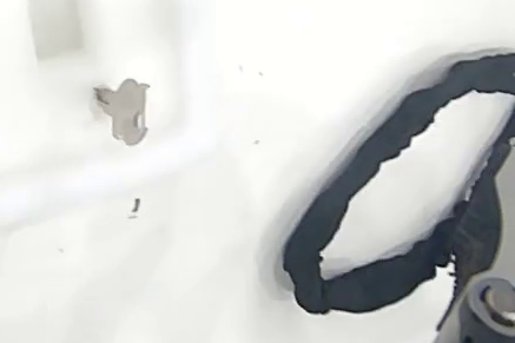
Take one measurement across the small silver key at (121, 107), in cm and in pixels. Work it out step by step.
Real size ≈ 3.1 cm
Edge pixels: (121, 81), (121, 143)
Size in the image = 143 - 81 = 62 px
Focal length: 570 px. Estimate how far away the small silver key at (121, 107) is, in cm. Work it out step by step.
Distance from the camera = focal length × real size / size in the image = 570 × 3.1 / 62 = 28.5 cm
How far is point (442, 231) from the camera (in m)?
0.432
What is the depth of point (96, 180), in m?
0.278
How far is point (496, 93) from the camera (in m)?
0.417
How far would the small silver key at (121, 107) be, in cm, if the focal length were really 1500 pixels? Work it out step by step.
Distance from the camera = focal length × real size / size in the image = 1500 × 3.1 / 62 = 75.0 cm
